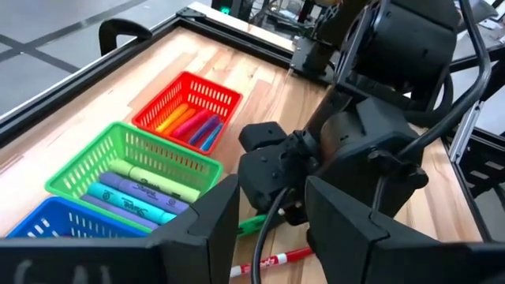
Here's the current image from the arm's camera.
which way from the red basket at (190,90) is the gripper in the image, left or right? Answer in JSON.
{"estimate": "right"}

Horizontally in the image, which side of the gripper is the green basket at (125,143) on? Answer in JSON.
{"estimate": "left"}

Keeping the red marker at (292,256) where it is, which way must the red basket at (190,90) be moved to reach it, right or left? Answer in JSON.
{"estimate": "right"}

